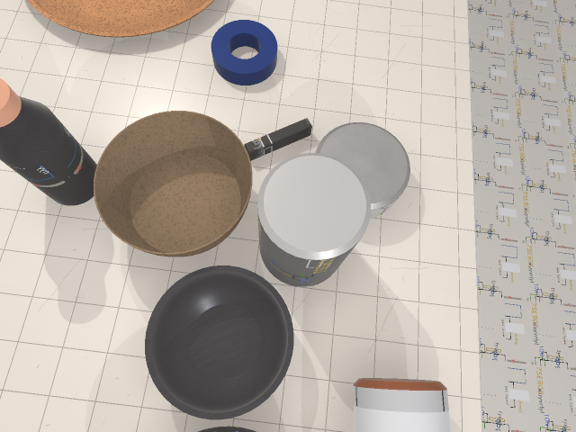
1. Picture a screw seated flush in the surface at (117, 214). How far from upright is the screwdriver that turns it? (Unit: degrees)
76
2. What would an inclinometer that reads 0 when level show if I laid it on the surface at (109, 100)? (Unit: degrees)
0
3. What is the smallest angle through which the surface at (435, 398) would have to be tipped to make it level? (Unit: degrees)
27
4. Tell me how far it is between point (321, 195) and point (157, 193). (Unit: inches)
6.8
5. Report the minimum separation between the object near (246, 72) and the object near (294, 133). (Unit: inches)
2.6
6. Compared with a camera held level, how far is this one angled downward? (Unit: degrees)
71
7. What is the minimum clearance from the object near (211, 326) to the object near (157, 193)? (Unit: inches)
0.5
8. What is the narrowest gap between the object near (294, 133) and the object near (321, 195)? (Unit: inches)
2.3
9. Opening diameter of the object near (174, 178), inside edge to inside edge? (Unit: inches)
4.7
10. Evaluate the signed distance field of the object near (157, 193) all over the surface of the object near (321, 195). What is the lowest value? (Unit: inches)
0.5
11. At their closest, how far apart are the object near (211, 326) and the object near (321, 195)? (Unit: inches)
0.5
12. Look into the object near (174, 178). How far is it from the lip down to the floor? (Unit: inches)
2.0
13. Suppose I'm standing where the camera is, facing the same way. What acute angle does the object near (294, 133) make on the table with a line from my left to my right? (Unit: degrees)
27
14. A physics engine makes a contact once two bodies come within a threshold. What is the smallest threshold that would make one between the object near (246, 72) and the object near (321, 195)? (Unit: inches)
5.4
